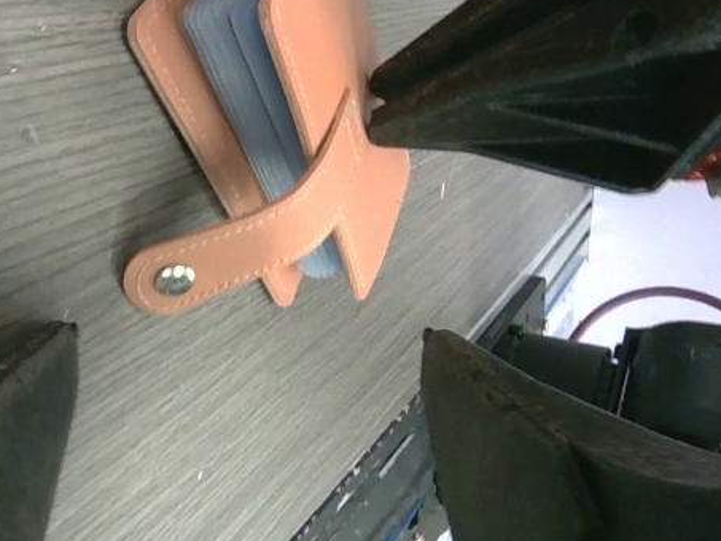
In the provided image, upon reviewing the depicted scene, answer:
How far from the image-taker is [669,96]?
177 mm

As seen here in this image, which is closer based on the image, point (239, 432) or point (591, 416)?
point (591, 416)

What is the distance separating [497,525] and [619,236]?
647mm

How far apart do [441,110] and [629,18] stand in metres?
0.05

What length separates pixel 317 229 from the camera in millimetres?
170

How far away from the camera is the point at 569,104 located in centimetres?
18.2

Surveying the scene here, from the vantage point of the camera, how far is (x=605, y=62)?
0.499 feet

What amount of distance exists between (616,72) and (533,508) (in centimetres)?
11.6

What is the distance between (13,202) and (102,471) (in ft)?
0.23

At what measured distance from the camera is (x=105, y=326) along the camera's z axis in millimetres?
156

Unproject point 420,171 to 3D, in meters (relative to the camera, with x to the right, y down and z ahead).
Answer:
(0.026, -0.045, 0.315)

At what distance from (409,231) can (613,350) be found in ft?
0.64

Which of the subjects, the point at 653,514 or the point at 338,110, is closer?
the point at 653,514

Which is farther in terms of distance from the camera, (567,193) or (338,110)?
(567,193)

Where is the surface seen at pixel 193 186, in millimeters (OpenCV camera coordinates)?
(-44, -22, 177)

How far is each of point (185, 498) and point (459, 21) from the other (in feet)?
0.50

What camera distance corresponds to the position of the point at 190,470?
0.635 feet

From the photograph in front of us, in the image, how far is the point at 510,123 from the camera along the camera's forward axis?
188 millimetres

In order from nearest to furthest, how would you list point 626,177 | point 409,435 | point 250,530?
point 626,177, point 250,530, point 409,435

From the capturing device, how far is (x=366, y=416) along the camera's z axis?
301 mm

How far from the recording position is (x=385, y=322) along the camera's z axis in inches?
12.03

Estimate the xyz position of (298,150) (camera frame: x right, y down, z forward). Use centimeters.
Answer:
(-1.6, -3.1, 17.7)

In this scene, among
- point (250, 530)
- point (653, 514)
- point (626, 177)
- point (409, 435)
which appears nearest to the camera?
point (653, 514)
